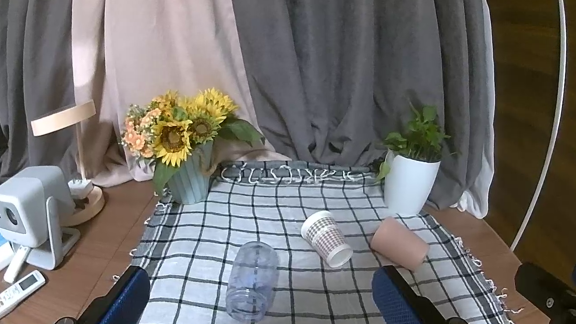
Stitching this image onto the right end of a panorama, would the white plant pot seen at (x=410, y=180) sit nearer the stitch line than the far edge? no
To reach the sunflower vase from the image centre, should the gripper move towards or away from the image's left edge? towards
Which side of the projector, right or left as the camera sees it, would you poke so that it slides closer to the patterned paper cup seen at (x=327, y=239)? left
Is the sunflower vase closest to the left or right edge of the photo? left
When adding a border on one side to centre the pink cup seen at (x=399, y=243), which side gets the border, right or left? right
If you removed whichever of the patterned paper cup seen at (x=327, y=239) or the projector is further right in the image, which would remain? the projector
